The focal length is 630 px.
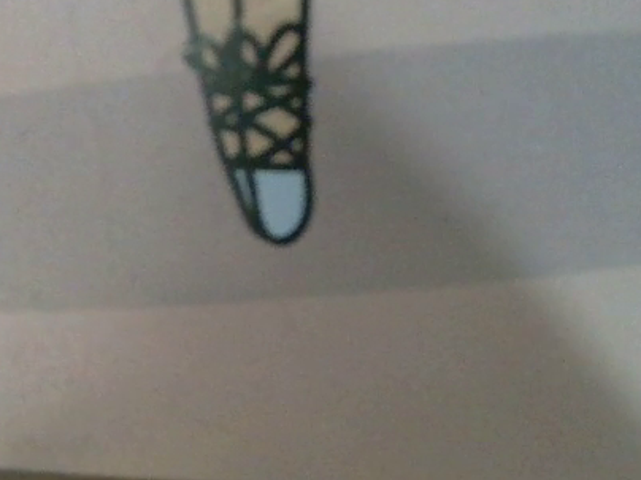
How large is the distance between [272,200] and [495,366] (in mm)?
15

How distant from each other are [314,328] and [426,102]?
14 mm

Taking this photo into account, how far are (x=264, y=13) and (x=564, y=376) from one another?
2.5cm

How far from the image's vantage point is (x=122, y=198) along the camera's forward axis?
3.6 cm

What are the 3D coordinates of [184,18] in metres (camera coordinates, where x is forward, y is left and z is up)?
(0.032, 0.007, 0.012)

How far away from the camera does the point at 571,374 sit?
3.5cm

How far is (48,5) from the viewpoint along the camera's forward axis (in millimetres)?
33

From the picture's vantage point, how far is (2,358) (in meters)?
0.042

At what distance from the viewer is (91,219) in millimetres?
37

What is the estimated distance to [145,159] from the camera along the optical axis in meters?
0.035

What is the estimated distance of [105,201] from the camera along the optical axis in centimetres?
3.6

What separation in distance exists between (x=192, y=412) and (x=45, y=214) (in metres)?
0.016

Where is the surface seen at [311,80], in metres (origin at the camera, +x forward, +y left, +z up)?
(0.032, 0.000, 0.008)

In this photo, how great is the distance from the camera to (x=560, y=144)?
30 millimetres

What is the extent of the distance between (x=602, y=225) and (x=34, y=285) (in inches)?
1.31

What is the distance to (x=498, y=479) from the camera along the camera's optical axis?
3.8cm

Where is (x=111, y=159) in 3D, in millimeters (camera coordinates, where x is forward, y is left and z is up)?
(35, 12, 5)
